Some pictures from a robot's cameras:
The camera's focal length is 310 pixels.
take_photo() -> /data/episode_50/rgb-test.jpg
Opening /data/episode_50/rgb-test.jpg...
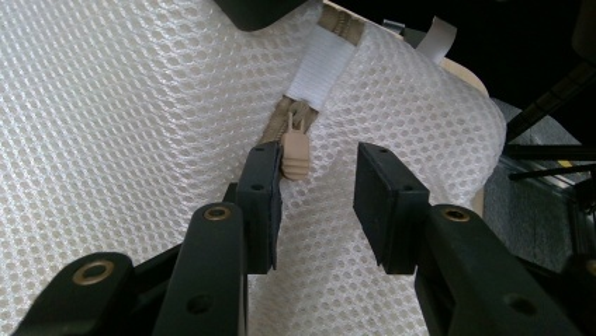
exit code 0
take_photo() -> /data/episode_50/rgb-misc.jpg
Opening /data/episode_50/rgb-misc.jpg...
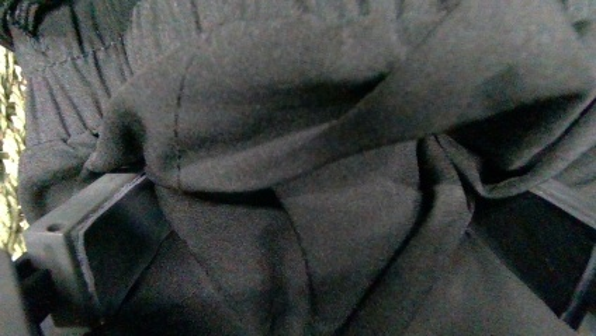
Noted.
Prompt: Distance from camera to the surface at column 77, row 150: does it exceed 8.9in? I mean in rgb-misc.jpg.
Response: no

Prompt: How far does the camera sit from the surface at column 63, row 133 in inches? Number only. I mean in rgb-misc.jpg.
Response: 3.7

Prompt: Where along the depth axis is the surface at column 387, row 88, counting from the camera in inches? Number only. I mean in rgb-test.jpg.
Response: 5.9

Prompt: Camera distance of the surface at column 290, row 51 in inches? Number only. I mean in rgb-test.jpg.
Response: 5.7

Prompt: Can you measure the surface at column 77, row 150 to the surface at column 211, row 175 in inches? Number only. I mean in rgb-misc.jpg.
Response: 1.9

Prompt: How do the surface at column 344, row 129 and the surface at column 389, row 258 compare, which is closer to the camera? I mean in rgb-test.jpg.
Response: surface at column 389, row 258

